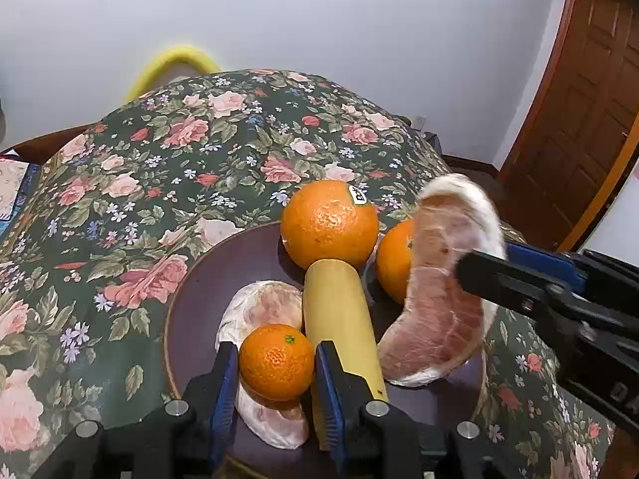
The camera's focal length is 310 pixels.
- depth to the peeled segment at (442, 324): 13 centimeters
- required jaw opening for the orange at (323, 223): 6 centimeters
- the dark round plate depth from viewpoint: 21 centimeters
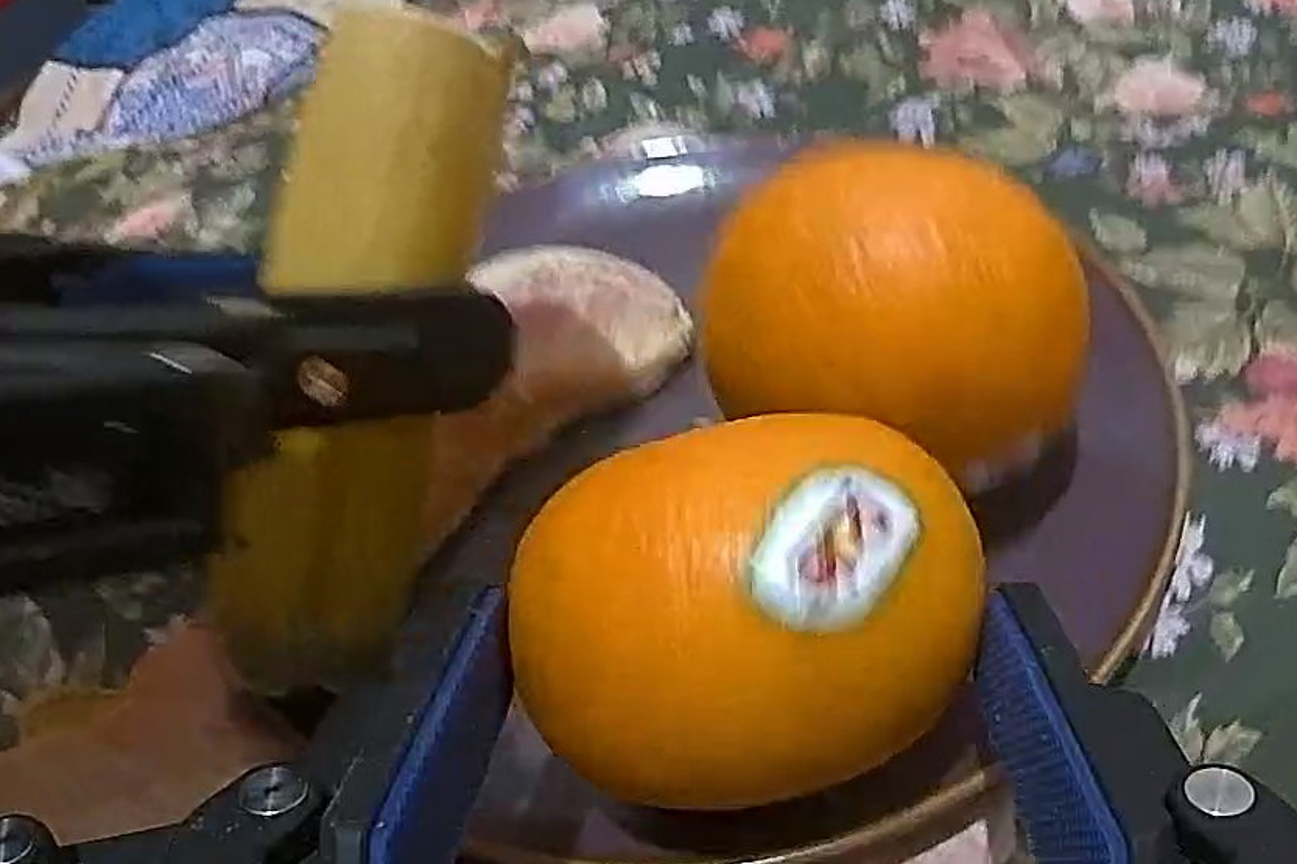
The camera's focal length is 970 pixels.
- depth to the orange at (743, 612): 10 centimeters
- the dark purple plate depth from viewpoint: 16 centimeters
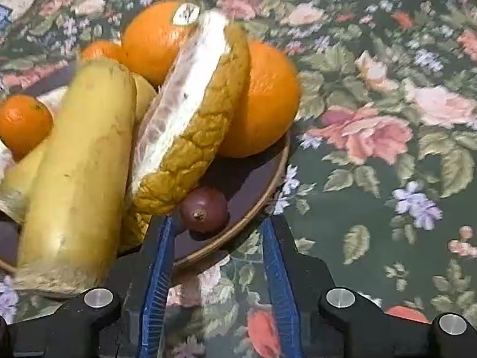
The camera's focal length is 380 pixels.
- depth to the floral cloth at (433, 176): 18 centimeters
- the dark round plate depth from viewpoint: 18 centimeters
